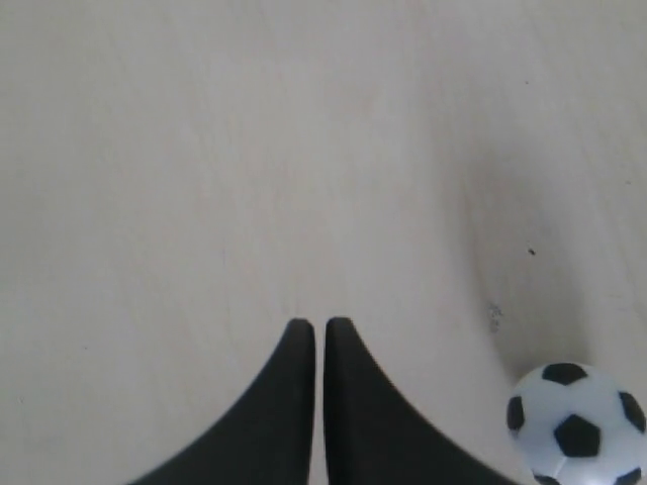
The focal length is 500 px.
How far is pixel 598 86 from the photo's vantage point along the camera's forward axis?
151mm

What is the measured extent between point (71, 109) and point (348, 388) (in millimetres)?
171

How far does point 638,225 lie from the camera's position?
0.484 ft

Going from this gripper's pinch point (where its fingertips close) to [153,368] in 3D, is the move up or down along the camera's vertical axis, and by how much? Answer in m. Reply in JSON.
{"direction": "down", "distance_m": 0.024}

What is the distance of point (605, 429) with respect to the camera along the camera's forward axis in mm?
120

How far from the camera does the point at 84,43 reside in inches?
7.79

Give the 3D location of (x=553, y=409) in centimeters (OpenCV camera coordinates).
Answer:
(5.8, 4.7, 12.6)

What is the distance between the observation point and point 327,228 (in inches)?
6.77

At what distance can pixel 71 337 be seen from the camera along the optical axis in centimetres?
19.9

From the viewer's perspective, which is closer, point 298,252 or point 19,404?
point 298,252

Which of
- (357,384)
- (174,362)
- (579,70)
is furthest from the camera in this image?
(174,362)

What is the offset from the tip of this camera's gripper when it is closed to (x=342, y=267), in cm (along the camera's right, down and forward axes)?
(0.8, -1.6, 5.0)

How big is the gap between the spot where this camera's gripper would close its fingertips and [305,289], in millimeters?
54

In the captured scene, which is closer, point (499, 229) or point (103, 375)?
point (499, 229)

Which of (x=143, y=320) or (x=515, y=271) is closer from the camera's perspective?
(x=515, y=271)

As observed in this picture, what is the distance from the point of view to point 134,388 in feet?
0.628

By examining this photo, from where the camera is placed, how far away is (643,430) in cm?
12.0

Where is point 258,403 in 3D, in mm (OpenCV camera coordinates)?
(-10, 29, 79)

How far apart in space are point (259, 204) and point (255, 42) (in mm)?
58

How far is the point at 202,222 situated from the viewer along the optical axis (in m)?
0.184

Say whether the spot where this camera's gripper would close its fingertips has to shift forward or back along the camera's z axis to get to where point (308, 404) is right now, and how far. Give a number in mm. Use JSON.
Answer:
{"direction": "back", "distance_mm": 39}

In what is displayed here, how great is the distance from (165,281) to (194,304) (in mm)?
15

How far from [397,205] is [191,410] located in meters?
0.107

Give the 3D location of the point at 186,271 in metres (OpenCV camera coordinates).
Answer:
(-0.050, 0.019, 0.186)

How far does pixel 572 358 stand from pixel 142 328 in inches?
5.87

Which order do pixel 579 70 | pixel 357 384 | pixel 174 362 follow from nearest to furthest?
pixel 357 384 < pixel 579 70 < pixel 174 362
